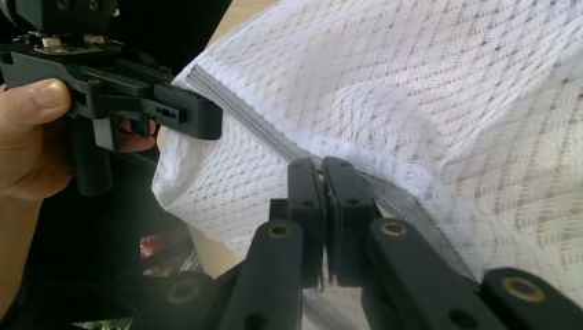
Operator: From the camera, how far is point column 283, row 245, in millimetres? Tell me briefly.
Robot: Seen from the camera, point column 283, row 245 lies at a depth of 64 millimetres.
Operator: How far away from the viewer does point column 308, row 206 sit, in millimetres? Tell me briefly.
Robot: Point column 308, row 206 lies at roughly 76 millimetres from the camera.
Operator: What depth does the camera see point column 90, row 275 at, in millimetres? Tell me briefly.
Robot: Measured from the camera, point column 90, row 275 is 1259 millimetres away.
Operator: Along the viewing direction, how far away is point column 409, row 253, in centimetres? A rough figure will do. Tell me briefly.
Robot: Point column 409, row 253 sits 6 centimetres from the camera.
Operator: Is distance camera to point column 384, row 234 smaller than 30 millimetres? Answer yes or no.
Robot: No.
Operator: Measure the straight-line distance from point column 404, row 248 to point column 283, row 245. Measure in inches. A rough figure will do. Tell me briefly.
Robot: Between point column 404, row 248 and point column 283, row 245, the distance is 1 inch.
